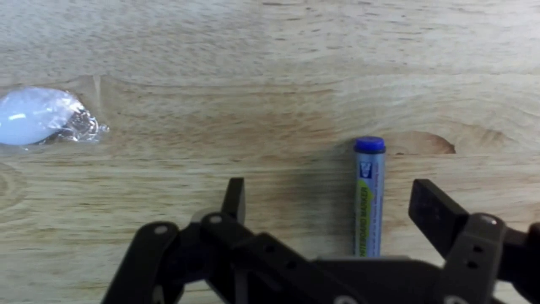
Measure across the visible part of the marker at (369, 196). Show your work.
Real span: about 1.6 cm
Endpoints: (356, 196), (383, 196)
Apparent span = 383 - 356 = 27 px
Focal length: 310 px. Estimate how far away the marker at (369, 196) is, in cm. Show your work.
Distance = focal length * real span / apparent span = 310 * 1.6 / 27 = 18.4 cm
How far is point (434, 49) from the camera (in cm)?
18.7
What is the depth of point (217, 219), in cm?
11.4
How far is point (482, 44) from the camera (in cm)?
18.8
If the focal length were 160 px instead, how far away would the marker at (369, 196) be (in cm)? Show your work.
Distance = focal length * real span / apparent span = 160 * 1.6 / 27 = 9.5 cm
